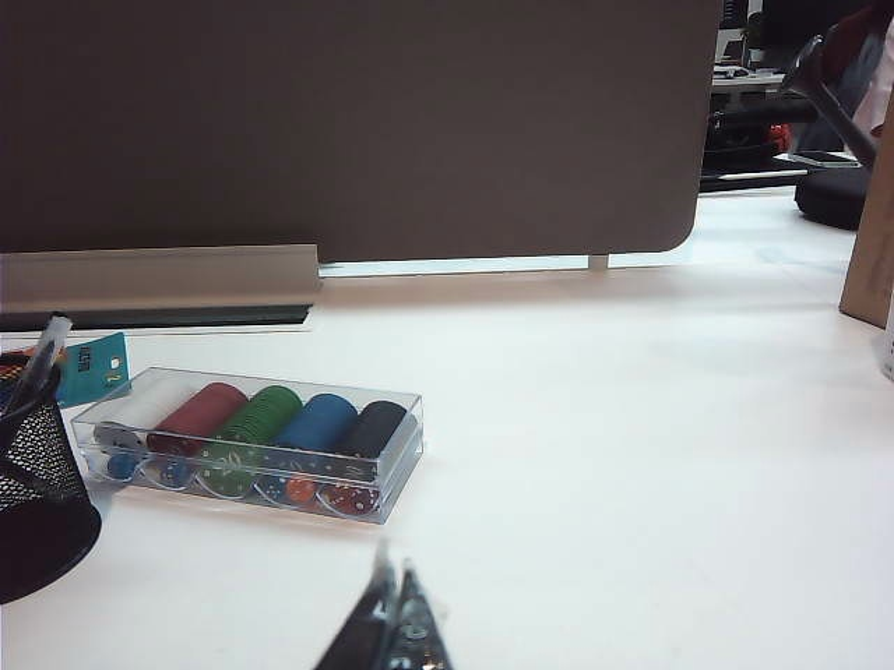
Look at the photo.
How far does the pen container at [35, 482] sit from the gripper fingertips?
29.8 cm.
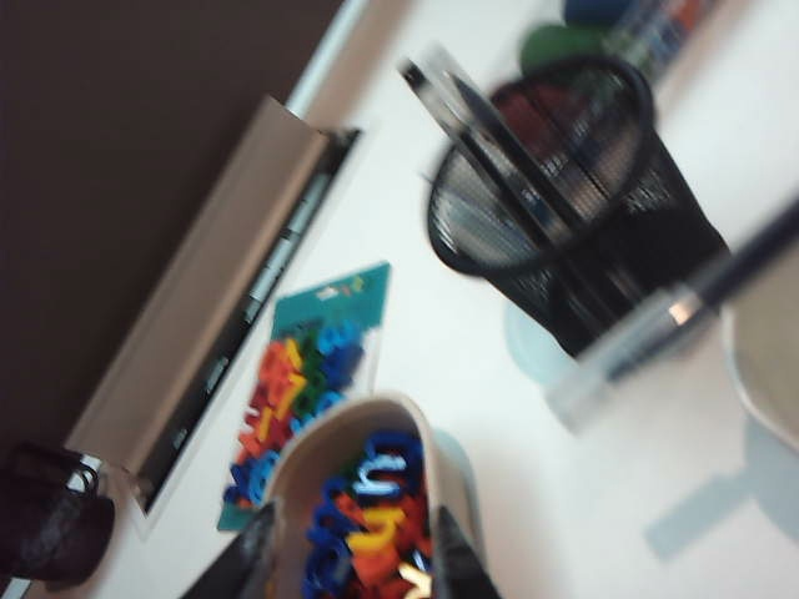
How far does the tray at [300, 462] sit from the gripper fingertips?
21.4 cm.
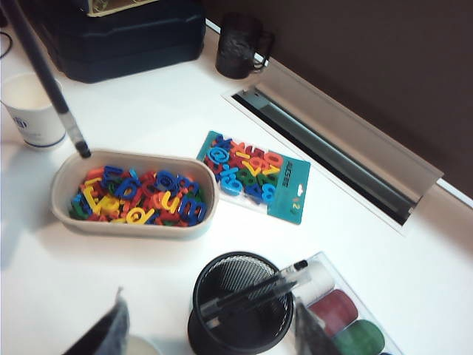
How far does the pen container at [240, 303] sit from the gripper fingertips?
24.8 cm.
